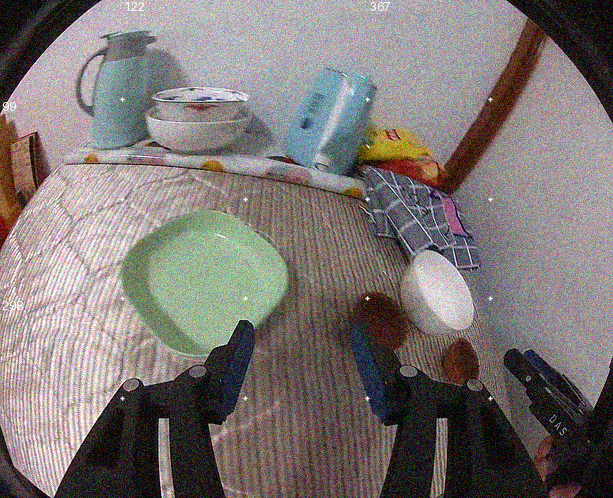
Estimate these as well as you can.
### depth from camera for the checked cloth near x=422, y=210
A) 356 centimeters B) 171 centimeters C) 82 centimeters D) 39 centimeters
D

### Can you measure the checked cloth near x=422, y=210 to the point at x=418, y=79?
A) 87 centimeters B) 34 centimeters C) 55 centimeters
B

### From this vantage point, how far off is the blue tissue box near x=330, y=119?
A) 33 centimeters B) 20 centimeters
A

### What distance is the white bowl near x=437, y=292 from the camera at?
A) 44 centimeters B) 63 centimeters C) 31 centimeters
C

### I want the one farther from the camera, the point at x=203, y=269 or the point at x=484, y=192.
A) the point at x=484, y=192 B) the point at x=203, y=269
A

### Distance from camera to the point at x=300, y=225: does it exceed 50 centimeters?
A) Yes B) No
B

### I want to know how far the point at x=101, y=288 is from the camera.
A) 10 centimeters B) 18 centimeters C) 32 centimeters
B

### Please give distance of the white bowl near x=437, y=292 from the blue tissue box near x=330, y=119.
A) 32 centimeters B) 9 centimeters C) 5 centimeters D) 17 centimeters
A

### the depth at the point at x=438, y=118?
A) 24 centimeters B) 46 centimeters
B

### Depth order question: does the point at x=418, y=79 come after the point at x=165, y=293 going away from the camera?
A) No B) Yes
B

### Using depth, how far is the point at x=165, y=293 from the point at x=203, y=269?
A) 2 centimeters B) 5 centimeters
B

